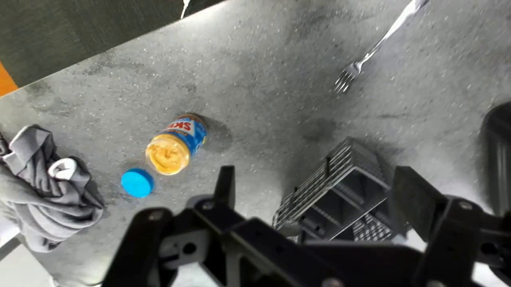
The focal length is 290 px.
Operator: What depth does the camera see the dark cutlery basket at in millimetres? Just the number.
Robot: 508
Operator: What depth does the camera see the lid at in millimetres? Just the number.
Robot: 666
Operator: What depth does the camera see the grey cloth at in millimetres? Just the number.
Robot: 658
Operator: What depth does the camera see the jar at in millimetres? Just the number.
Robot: 499
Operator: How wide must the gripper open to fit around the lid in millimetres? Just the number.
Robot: 74
